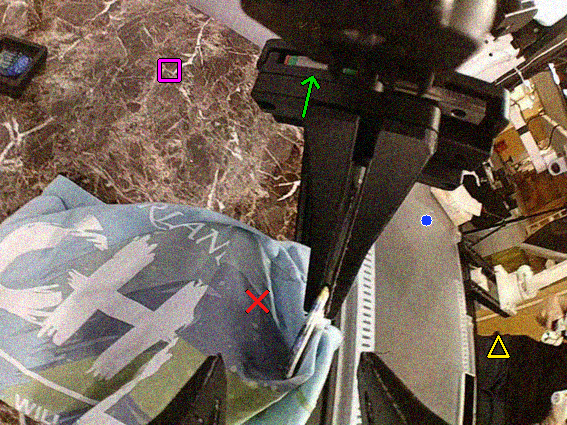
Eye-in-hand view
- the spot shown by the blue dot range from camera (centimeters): 64.0
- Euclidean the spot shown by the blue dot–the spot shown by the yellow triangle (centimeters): 51.4
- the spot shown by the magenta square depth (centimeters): 36.1
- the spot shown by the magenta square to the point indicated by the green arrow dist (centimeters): 33.4
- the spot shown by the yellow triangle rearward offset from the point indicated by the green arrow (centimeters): 58.9
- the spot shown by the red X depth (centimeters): 13.4
